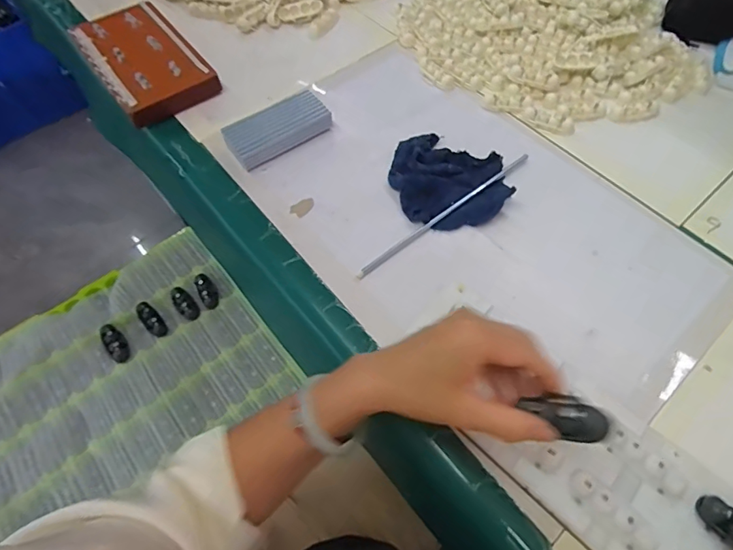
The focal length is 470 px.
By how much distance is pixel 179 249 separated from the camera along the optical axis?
79.4 centimetres

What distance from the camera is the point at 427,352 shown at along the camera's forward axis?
0.986 feet

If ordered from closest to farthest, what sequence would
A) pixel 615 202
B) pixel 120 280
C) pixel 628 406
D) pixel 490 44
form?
pixel 628 406 < pixel 615 202 < pixel 490 44 < pixel 120 280

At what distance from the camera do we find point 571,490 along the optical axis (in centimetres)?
34.6

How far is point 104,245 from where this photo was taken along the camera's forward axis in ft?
5.644

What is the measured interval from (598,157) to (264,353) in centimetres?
51.6

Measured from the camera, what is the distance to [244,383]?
685 millimetres

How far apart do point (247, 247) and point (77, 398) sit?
1.292 ft

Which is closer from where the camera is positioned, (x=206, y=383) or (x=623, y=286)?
(x=623, y=286)

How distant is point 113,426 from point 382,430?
0.431 m

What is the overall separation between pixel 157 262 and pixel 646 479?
719 mm

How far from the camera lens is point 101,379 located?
2.319 feet

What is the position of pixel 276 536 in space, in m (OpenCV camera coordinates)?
(-0.083, 0.244, 0.478)

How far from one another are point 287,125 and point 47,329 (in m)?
0.496

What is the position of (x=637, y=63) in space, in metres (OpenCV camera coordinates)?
(0.366, -0.285, 0.582)

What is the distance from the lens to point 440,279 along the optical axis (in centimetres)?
44.6

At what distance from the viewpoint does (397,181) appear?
1.655 ft

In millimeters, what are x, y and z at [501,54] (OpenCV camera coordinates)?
(188, -306, 611)

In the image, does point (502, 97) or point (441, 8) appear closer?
point (502, 97)

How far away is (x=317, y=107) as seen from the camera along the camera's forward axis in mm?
547

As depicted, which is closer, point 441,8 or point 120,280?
point 441,8

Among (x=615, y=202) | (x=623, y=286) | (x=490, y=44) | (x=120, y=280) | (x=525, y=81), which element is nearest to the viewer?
(x=623, y=286)

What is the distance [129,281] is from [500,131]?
0.611 metres
